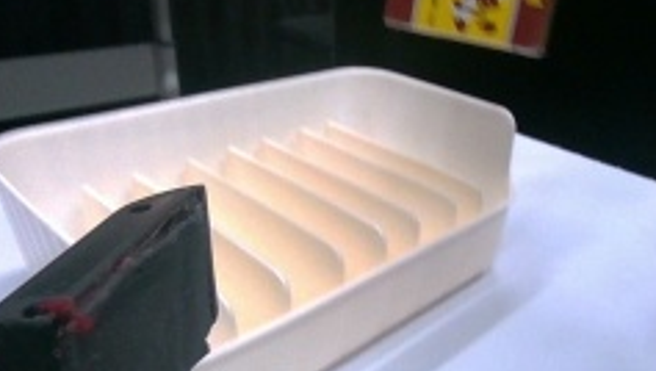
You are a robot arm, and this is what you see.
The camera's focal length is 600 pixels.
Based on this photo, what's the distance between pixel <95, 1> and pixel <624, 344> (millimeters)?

Around 1932 mm.

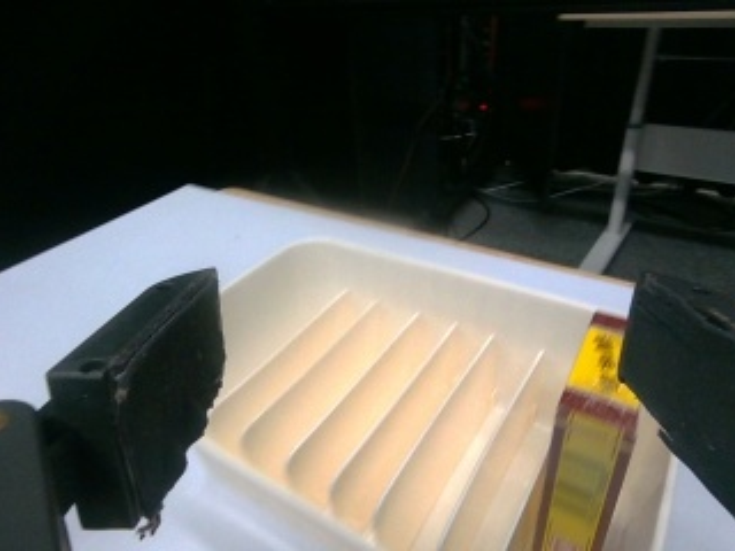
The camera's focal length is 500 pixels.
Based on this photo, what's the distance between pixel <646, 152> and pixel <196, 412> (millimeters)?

Around 1773 mm.

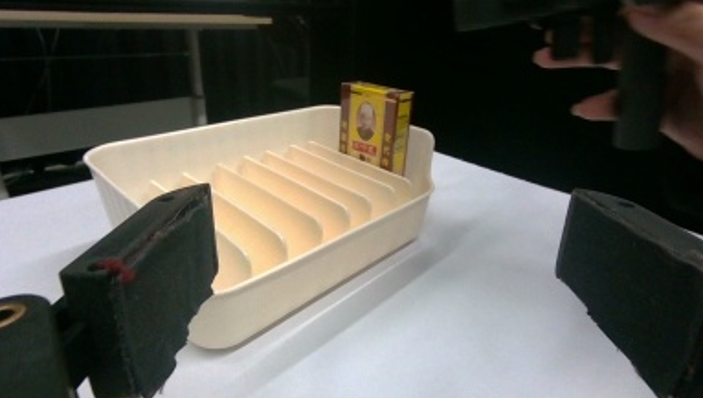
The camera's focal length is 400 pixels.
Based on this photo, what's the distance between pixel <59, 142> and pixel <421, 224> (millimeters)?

Around 1705 mm.

